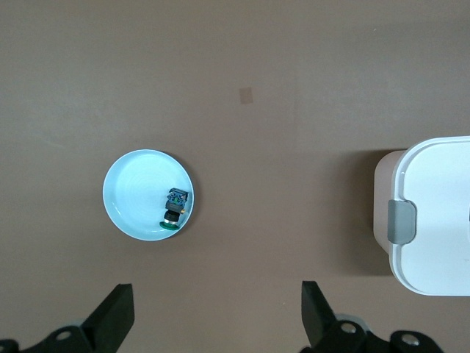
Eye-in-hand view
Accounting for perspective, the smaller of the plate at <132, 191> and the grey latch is the grey latch.
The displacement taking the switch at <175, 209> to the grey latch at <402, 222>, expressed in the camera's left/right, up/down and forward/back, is 36.0 cm right, 0.4 cm down and 14.0 cm back.
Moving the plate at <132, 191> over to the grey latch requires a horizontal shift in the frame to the right.
